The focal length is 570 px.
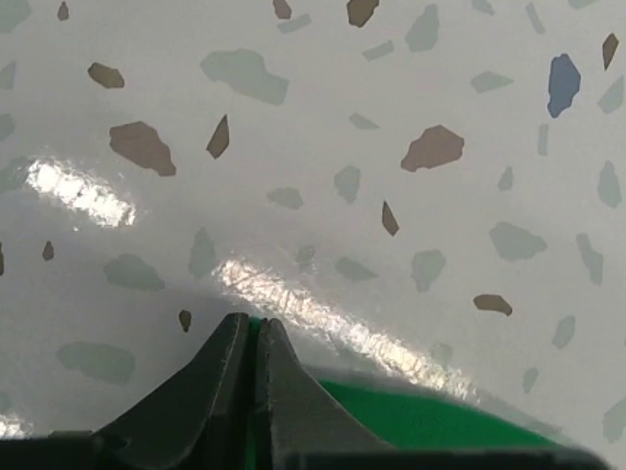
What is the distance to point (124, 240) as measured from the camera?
0.158 m

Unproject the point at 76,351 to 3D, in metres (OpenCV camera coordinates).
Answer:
(-0.066, 0.032, 0.154)

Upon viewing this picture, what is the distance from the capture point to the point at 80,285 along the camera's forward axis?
15.5cm

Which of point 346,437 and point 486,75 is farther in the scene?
point 486,75

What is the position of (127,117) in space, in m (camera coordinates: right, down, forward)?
(-0.053, -0.033, 0.159)

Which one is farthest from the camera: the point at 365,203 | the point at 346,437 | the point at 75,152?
the point at 365,203

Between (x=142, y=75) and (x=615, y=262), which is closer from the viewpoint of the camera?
(x=142, y=75)

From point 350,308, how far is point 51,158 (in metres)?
0.097

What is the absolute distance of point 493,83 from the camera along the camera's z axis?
0.188 m

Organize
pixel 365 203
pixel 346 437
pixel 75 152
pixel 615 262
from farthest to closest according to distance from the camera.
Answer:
pixel 615 262 → pixel 365 203 → pixel 75 152 → pixel 346 437

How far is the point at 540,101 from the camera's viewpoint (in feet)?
0.631

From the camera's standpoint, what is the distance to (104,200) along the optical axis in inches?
6.17

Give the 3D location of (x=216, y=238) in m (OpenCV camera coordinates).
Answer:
(-0.028, 0.001, 0.165)

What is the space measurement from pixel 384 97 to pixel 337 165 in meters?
0.027

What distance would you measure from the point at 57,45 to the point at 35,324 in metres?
0.077

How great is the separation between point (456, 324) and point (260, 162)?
8.0 centimetres

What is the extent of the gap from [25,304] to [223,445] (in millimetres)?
102

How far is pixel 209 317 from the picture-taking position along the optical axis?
0.164 m

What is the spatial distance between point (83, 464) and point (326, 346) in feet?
0.467

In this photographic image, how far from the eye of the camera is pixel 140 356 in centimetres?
15.9

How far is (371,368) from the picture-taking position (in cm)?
17.5

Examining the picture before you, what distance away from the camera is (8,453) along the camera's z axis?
0.032 m
